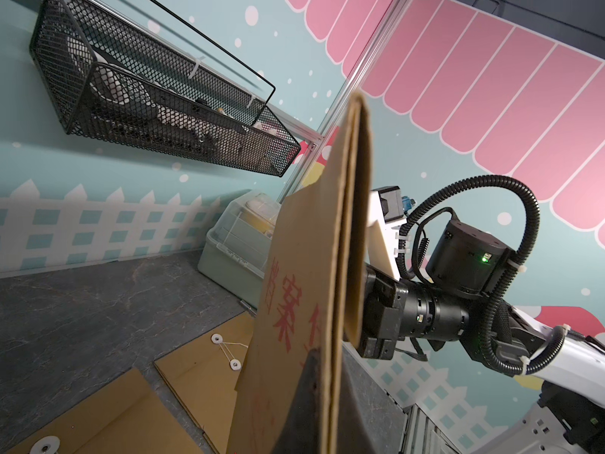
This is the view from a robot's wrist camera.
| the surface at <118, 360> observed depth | 45.2 centimetres. |
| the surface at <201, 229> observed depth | 77.4 centimetres. |
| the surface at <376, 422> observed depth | 62.2 centimetres. |
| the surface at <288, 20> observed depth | 56.3 centimetres. |
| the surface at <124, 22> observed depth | 36.0 centimetres. |
